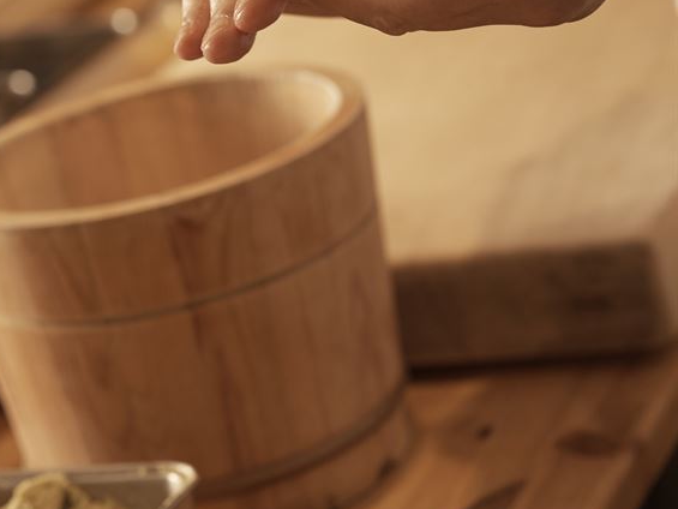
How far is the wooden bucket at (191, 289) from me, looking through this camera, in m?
Close to 1.210m.
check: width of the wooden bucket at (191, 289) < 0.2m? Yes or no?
No.
